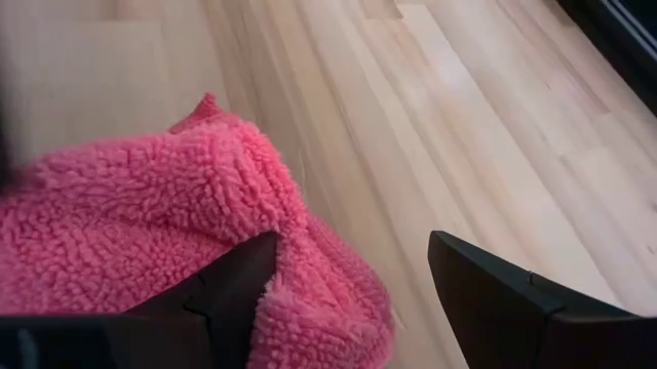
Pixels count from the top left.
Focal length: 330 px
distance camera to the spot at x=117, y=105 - 129mm
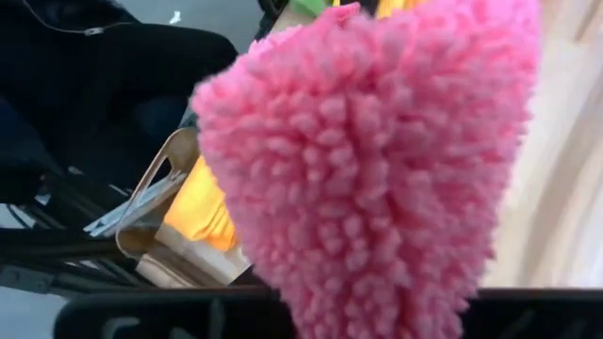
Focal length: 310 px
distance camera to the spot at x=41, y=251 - 323mm
